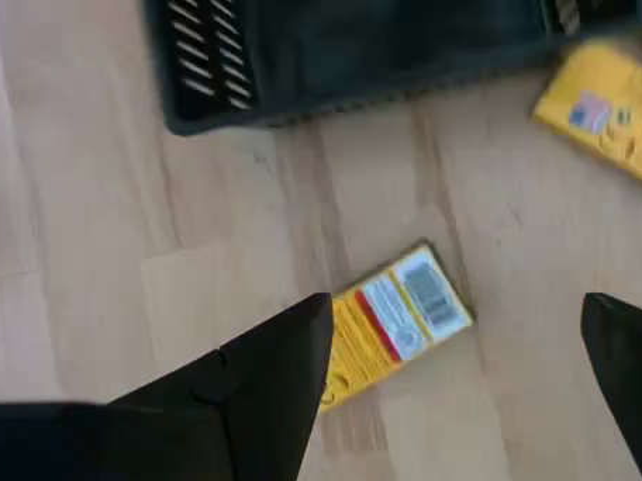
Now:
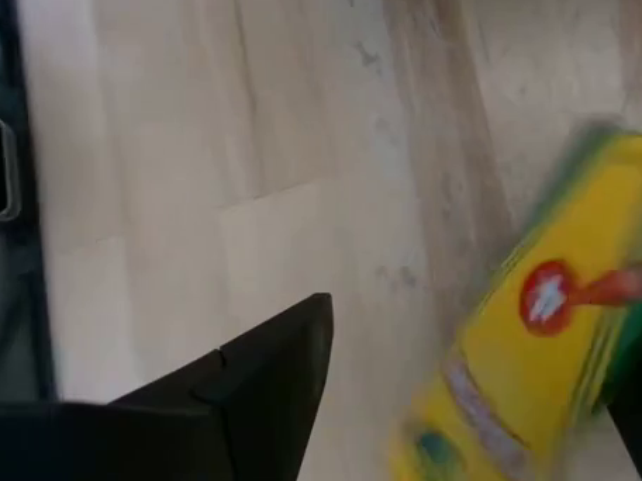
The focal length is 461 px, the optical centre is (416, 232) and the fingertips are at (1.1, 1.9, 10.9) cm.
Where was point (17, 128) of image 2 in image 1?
out of view
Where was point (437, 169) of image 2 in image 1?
[305, 237]
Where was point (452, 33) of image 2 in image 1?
[317, 152]
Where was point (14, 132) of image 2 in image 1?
out of view
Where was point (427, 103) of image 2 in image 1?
[300, 194]
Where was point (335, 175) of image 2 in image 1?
[234, 236]
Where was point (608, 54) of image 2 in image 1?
[409, 175]
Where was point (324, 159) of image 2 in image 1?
[227, 225]
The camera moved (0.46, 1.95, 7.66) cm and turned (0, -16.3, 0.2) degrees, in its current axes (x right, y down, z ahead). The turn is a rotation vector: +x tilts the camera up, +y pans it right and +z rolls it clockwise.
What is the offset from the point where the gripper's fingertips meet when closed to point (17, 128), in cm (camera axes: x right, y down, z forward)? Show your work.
In image 1: out of view, so can't triangulate
Estimated depth ≈ 18.8 cm
Right of the camera ≈ -16.5 cm
Down from the camera ≈ -4.3 cm
Offset = (right, down, depth) - fingertips = (-16.5, -4.3, 18.8) - (1.1, 1.9, 10.9) = (-17.6, -6.2, 7.9) cm
Between the fingers? no
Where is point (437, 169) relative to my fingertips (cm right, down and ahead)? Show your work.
In image 1: (305, 237)
Lens distortion: small
With the camera's turn undone = (305, 237) rotated by (0, 16.3, -0.2) degrees = (438, 237)
Parallax in y = 237 - 169 = 68 px
Pixels from centre = 237 - 232 = 5 px
Depth = (focal length × move down - pixels from centre × move ahead) / parallax = (461 × 1.95 - 5 × 7.66) / 68 = (898.95 - 38.3) / 68 = 860.65 / 68 = 12.7 cm
Right of the camera = (x - centre x) × depth / focal length = (437 - 416) × 12.7 / 461 = 0.6 cm
Down from the camera = (y - centre y) × depth / focal length = (169 - 232) × 12.7 / 461 = -1.7 cm
Offset = (right, down, depth) - fingertips = (0.6, -1.7, 12.7) - (1.1, 1.9, 10.9) = (-0.5, -3.6, 1.8) cm
Between the fingers? no
